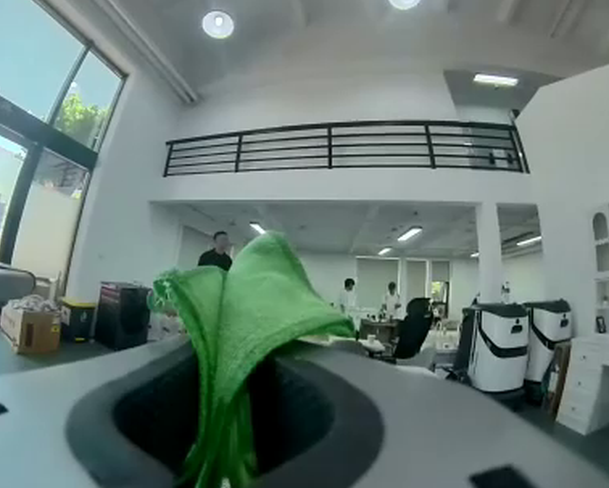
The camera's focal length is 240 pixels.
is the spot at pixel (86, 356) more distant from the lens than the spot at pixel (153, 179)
no
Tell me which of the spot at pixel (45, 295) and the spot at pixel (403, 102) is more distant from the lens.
the spot at pixel (403, 102)
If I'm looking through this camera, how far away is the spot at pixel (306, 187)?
3.34 m
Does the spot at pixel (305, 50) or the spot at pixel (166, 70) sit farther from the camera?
the spot at pixel (305, 50)
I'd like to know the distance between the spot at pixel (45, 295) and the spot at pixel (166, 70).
4.13 m
